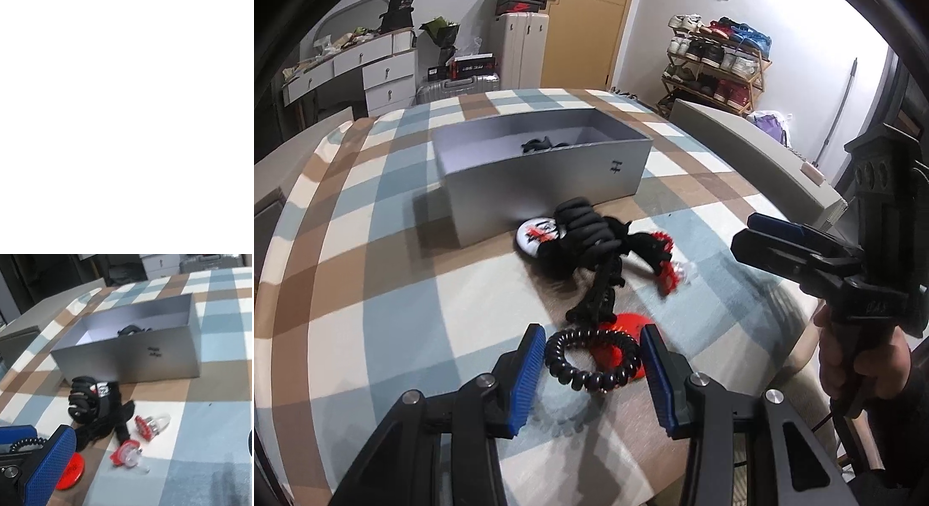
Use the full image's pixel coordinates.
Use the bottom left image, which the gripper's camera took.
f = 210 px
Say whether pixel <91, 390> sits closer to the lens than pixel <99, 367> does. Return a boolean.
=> true
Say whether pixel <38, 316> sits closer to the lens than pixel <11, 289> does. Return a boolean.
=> true
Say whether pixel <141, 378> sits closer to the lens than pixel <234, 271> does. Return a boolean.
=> true
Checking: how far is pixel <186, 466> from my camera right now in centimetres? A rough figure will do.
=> 15
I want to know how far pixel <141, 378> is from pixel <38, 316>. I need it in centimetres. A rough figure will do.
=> 52
